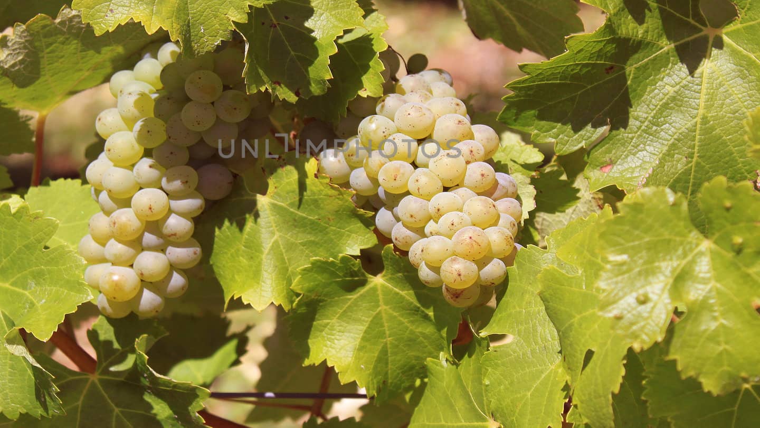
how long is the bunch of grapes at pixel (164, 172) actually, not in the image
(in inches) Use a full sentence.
The estimate for the length of the bunch of grapes at pixel (164, 172) is 4.5in.
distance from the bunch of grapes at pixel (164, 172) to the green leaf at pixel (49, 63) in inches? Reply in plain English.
Straight-line distance, the bunch of grapes at pixel (164, 172) to the green leaf at pixel (49, 63): 2.8in.
